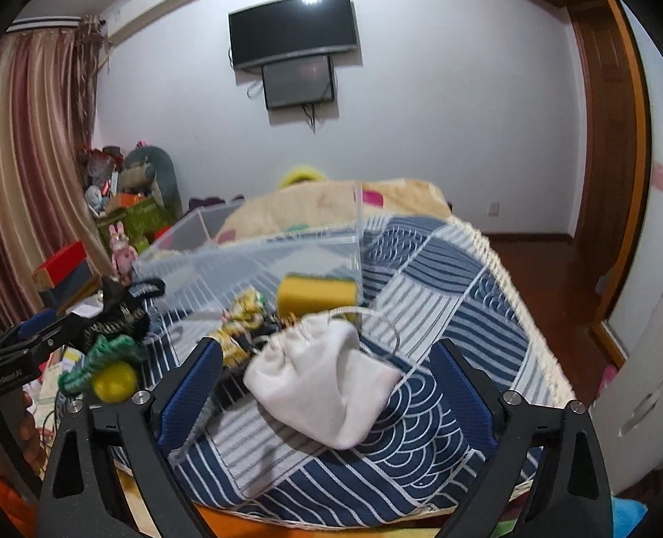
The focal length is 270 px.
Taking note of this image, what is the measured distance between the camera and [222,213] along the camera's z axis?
1.254 ft

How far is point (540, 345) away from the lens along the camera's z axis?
0.540 ft

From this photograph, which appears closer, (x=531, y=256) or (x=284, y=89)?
(x=284, y=89)

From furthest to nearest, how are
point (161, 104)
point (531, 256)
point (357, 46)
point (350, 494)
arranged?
point (531, 256), point (161, 104), point (357, 46), point (350, 494)

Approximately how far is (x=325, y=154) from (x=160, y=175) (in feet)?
3.644

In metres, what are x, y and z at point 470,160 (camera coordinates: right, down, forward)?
(0.896, -0.693, 1.442)

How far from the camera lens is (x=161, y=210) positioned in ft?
4.950

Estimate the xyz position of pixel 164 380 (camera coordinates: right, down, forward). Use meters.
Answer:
(-0.056, 0.037, 0.071)

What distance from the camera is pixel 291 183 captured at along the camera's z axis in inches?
62.69

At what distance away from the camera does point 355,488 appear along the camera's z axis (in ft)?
0.371

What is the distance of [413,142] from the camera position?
1.430 metres

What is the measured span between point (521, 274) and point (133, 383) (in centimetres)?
184.9

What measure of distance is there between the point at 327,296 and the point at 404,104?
1545 mm

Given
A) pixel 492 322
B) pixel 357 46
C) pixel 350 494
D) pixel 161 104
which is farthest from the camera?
pixel 161 104

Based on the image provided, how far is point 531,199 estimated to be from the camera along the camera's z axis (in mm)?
1517

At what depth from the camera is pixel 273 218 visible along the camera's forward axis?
776 millimetres

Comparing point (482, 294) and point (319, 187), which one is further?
point (319, 187)

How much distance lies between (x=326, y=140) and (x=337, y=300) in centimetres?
148.7

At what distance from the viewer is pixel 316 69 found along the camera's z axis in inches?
46.12

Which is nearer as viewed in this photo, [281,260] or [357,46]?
[281,260]

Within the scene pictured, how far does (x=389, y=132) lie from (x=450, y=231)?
4.452ft

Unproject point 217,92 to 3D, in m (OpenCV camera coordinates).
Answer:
(-0.712, -1.118, 1.300)

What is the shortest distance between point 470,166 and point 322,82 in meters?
1.042
